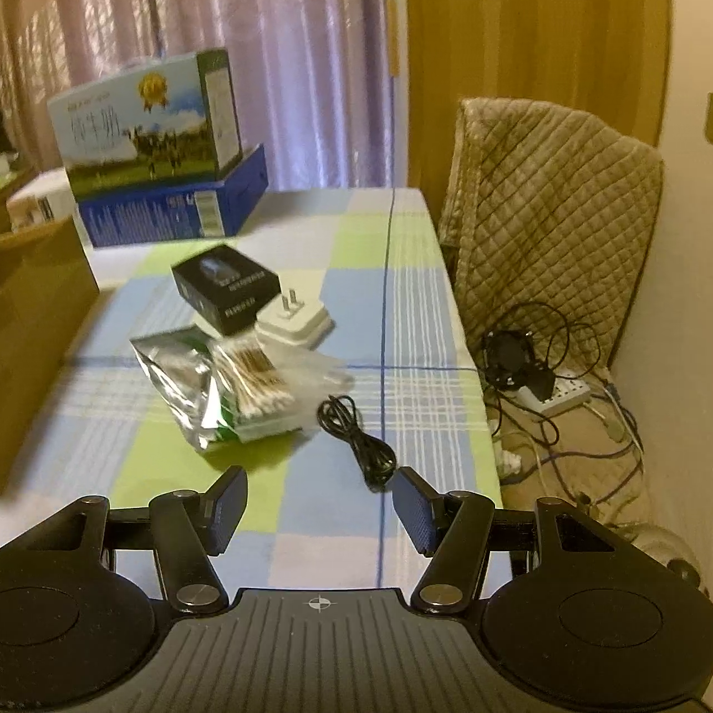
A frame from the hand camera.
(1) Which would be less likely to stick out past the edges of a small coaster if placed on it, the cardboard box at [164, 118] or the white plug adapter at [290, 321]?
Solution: the white plug adapter
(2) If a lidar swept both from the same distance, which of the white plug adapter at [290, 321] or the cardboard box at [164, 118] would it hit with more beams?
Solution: the cardboard box
